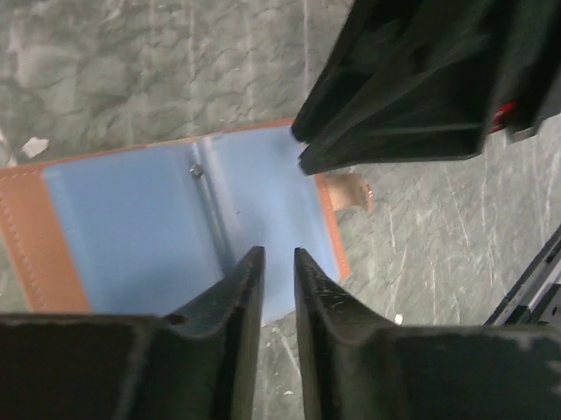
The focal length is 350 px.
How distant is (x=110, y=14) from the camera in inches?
6.15

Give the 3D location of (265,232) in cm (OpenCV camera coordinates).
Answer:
(-0.8, 1.2, 18.4)

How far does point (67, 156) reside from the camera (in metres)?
0.144

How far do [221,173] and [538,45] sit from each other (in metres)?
0.130

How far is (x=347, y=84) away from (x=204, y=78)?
74 mm

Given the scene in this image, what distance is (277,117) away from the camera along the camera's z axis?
206mm

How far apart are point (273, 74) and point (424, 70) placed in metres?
0.114

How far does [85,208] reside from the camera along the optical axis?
133 millimetres

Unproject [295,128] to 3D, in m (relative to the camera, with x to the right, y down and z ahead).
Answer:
(0.008, -0.040, 0.173)

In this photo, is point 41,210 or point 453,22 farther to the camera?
point 41,210

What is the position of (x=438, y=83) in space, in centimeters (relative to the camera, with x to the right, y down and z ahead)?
(6.0, -4.8, 13.2)

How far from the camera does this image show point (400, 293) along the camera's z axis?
0.261 metres

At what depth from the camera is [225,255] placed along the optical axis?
0.560 feet

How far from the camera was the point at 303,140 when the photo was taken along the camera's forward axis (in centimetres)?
17.9

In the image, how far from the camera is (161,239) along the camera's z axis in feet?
0.489

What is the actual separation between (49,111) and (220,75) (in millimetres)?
82

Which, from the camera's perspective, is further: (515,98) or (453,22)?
(515,98)

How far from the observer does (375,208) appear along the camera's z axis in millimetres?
250

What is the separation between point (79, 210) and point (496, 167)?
380 millimetres

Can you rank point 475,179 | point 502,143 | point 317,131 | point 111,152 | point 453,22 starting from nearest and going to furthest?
point 453,22 < point 111,152 < point 317,131 < point 475,179 < point 502,143

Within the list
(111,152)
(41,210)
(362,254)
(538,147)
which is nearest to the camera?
(41,210)

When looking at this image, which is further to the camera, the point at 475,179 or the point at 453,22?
the point at 475,179

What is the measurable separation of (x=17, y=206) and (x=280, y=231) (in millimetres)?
115
